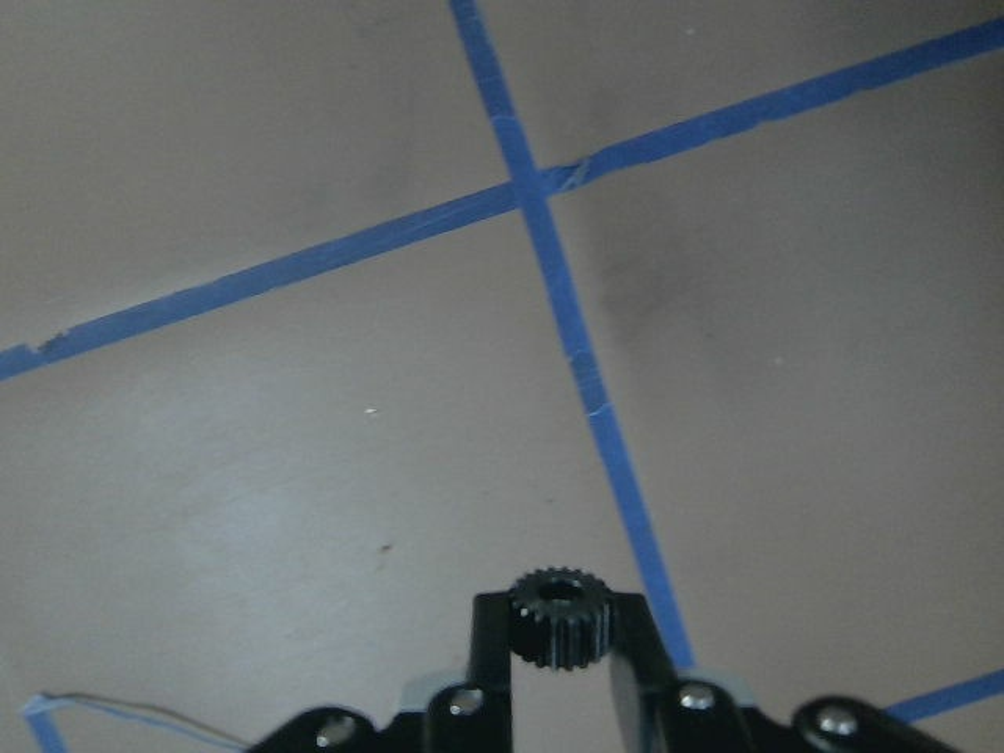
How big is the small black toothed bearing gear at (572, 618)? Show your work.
Actual span ≈ 2.1 cm
Edges: (510, 618), (614, 618)
Apparent span = 614 − 510 = 104 px
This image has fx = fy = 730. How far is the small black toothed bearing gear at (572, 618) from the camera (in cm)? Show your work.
Distance from the camera = focal length × actual span ÷ apparent span = 730 × 2.1 ÷ 104 = 14.7 cm
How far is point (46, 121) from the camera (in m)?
0.254
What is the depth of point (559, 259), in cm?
26.5
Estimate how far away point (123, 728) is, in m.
0.286
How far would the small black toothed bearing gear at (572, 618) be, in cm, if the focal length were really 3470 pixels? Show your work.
Distance from the camera = focal length × actual span ÷ apparent span = 3470 × 2.1 ÷ 104 = 70.1 cm
